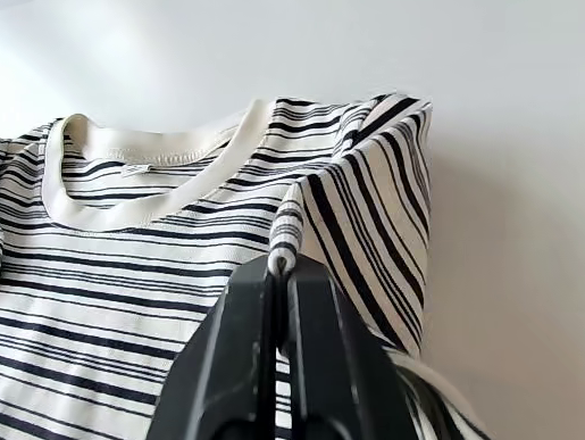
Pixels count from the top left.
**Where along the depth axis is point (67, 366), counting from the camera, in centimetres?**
13.7 cm from the camera.

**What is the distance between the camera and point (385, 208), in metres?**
About 0.128 m from the camera.

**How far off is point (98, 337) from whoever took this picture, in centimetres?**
14.3 cm, roughly.

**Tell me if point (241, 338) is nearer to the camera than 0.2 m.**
yep

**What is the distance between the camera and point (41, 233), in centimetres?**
Close to 19.4 cm.

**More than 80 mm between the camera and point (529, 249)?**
yep

